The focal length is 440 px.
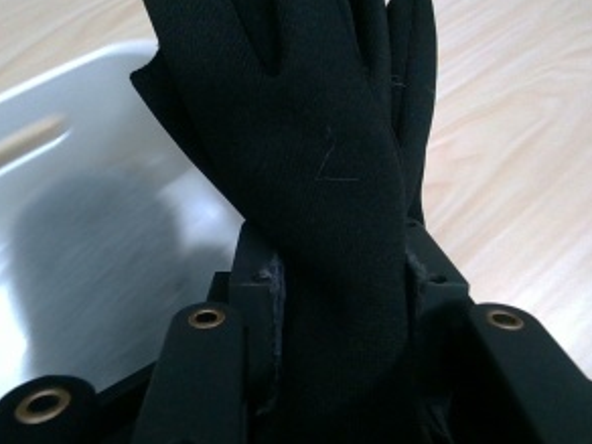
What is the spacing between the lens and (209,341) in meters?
0.07

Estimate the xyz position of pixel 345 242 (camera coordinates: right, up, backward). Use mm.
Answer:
(10, -4, -85)

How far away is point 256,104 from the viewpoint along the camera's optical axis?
0.09 m

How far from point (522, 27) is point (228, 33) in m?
0.39

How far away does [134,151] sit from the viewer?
10.94 inches

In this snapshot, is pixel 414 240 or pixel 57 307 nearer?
pixel 414 240

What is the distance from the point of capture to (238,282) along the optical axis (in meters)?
0.08

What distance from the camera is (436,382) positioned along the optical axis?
0.261 feet

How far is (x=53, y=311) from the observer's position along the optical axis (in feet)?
0.82

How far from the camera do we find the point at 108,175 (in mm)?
276

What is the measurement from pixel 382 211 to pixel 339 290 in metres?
0.02

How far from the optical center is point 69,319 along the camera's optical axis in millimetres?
249

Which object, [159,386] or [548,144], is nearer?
[159,386]

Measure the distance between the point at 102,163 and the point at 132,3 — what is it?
144 millimetres

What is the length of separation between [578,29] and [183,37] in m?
0.43

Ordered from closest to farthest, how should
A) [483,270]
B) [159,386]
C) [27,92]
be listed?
1. [159,386]
2. [27,92]
3. [483,270]

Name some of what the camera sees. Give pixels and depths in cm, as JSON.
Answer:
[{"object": "glove", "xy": [321, 151], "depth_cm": 8.7}]

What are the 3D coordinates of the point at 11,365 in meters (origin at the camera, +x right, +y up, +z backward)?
(-0.156, -0.079, -0.237)
